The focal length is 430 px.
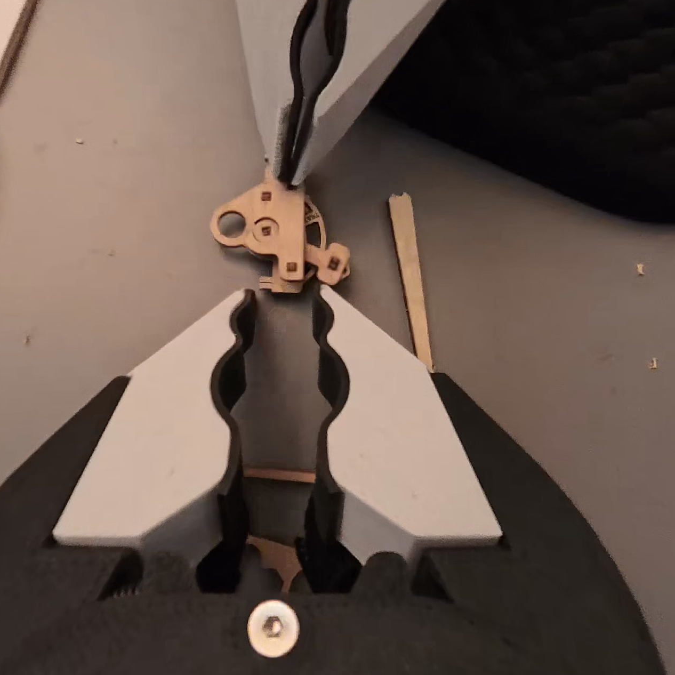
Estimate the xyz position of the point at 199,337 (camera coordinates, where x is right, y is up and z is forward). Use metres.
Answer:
(-0.036, 0.000, 0.104)

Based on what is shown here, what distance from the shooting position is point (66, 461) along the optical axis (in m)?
0.07

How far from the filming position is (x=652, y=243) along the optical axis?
187 millimetres

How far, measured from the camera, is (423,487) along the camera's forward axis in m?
0.07

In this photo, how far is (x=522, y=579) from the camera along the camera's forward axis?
6.3 centimetres

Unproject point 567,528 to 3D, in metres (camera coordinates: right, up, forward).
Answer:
(0.033, -0.029, 0.070)

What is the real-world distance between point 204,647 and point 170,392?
50 mm

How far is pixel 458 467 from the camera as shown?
0.08 m

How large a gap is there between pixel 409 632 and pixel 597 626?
2.5cm

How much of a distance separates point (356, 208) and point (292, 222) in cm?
3.2

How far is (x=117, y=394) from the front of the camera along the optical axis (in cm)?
8.5

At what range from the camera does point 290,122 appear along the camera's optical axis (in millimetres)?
128

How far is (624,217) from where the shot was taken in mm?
186

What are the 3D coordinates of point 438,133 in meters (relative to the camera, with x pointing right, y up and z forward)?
(0.037, 0.081, 0.175)

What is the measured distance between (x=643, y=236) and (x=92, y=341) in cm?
21.5

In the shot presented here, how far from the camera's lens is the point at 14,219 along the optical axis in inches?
5.64
